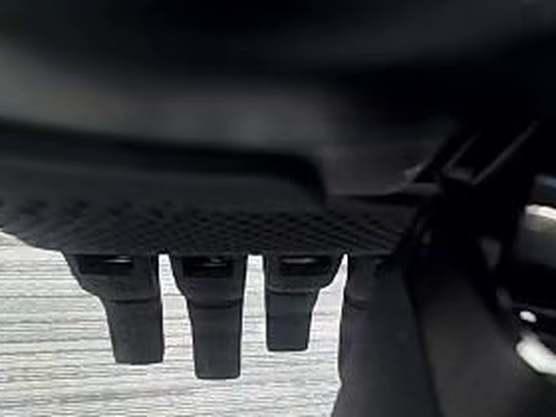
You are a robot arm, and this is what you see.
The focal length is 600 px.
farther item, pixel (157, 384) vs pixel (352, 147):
pixel (157, 384)
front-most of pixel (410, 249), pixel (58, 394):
pixel (410, 249)
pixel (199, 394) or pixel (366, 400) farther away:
pixel (199, 394)
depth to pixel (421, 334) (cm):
5.7
